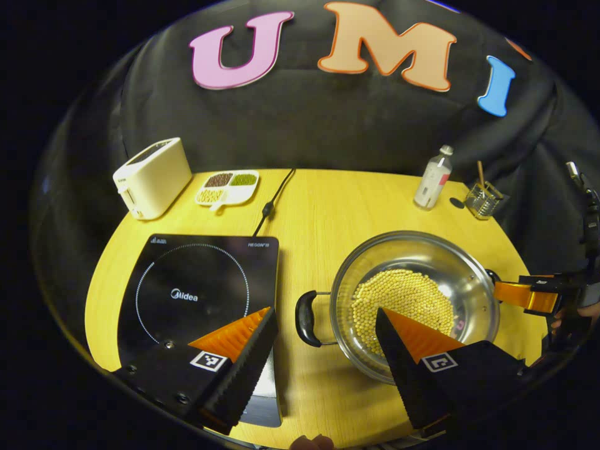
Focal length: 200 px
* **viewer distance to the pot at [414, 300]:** 10.1 inches.
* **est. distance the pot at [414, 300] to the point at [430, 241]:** 4.3 inches.
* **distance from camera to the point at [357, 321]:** 9.5 inches.
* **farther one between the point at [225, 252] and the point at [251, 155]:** The point at [251, 155].
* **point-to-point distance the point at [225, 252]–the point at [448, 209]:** 22.3 inches.
